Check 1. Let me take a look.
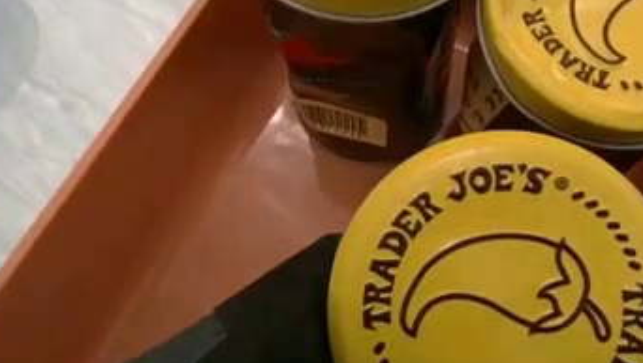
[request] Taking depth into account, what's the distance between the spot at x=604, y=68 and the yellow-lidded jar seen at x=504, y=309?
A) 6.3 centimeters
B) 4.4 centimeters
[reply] B
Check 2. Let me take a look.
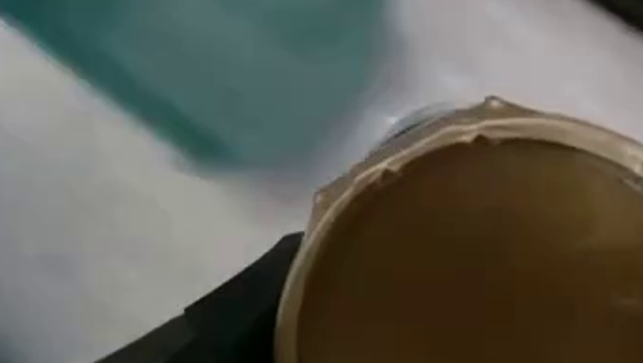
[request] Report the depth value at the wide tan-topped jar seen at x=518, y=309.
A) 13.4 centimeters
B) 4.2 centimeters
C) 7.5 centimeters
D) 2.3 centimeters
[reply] C
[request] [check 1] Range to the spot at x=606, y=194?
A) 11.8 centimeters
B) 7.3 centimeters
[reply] B
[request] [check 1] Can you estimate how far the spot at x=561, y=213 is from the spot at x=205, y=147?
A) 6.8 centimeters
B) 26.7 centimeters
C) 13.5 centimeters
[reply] C
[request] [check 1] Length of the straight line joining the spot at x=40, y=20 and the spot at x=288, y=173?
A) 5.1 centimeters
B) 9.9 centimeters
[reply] B
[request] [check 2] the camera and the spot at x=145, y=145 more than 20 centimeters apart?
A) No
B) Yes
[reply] B
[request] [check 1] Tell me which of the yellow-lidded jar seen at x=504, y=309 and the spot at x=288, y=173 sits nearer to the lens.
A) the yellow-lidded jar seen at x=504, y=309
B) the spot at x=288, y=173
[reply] A
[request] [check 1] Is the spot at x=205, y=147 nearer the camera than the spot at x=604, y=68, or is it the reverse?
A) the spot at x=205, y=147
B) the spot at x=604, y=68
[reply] B
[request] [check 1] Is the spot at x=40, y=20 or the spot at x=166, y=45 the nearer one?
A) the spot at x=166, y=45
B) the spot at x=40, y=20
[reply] A
